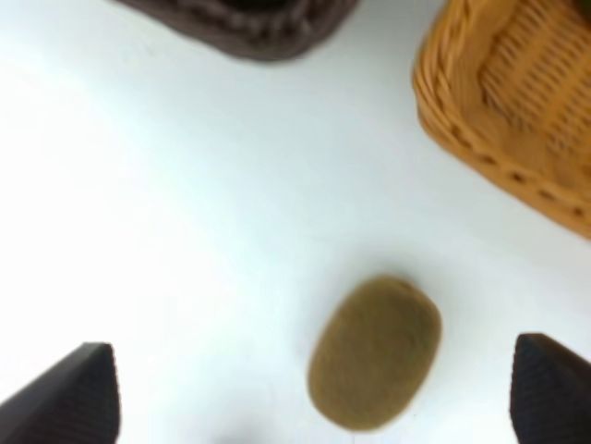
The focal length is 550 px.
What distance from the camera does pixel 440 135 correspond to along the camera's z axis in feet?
0.816

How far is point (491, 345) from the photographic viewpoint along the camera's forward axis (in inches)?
12.58

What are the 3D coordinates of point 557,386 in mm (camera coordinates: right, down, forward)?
(47, 28, 100)

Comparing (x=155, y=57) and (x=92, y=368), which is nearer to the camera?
(x=92, y=368)

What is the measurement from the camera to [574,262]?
0.316m

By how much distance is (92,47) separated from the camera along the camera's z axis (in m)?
0.298

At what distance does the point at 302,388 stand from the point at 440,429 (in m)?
0.083

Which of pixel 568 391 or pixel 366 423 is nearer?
pixel 568 391

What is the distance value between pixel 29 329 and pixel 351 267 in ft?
0.596

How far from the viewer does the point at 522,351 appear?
113 mm

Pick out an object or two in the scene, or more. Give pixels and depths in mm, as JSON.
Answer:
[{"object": "kiwi", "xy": [374, 351], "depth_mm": 278}]

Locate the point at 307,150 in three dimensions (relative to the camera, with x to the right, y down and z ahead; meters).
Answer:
(0.008, -0.042, 0.309)

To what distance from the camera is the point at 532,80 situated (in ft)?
0.921

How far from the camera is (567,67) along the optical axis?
0.280 m

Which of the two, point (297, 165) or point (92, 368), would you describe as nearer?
point (92, 368)

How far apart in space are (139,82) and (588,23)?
23.2cm

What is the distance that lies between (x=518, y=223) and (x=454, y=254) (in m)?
0.039

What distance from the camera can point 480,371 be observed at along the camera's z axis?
1.052 feet
